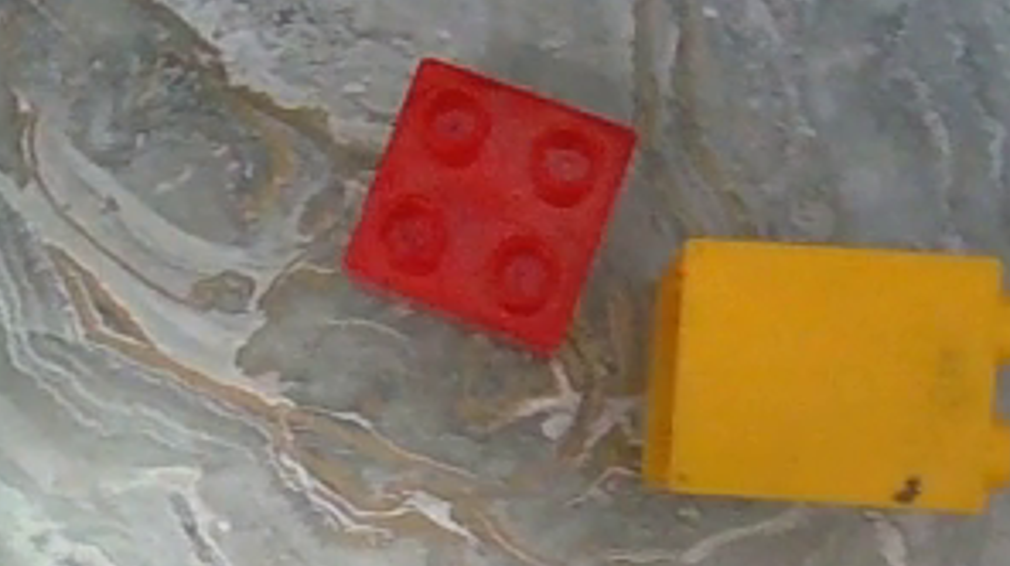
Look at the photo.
Q1. Judging by the image, how wide do you think the red two-by-two lego located at 493,202 is? Answer in cm.
A1. Probably around 3.2 cm.

Q2. What's the straight distance from the yellow lego located at 834,373 over to the red two-by-two lego located at 493,202? Answer in cm.
A2. I'd say 5.0 cm.

